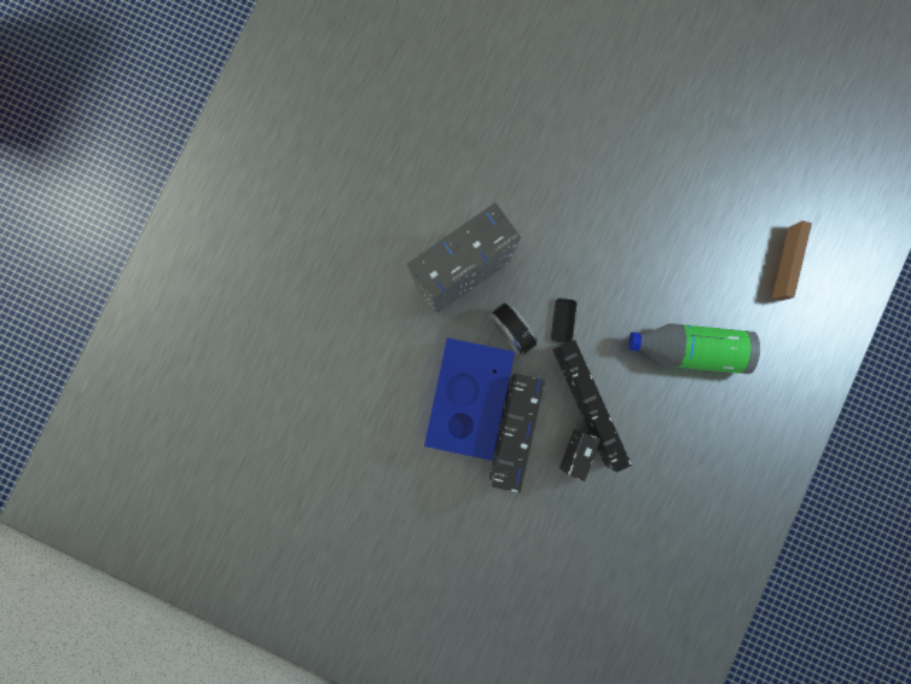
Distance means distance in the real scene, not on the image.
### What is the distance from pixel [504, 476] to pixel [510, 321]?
23.3 centimetres

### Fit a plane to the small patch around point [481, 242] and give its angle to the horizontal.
0°

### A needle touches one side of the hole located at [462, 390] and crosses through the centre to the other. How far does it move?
5.1 centimetres

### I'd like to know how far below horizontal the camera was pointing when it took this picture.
87°

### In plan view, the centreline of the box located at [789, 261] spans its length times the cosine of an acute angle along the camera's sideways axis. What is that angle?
75°

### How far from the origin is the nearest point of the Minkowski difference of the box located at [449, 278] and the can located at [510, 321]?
5.1 centimetres

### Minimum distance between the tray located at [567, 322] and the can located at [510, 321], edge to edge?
3.3 centimetres

